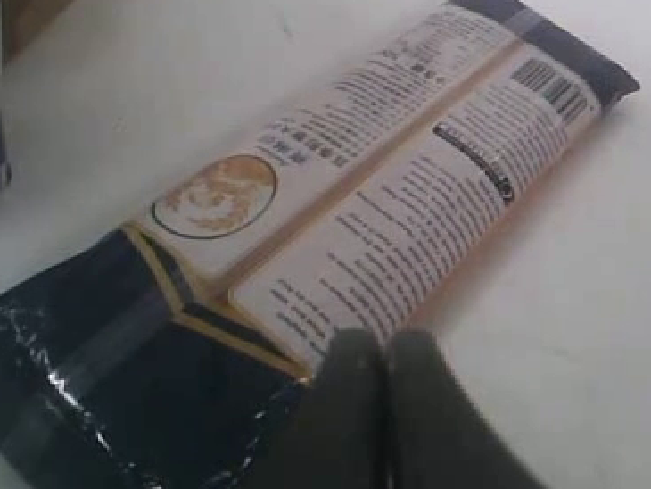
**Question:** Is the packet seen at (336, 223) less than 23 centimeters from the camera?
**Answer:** no

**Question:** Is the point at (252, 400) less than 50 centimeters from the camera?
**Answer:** yes

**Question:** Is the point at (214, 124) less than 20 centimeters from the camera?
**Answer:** no

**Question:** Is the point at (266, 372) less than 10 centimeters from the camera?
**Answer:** no

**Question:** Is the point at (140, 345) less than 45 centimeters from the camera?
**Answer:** yes

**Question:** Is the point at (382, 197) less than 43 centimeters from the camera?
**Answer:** yes

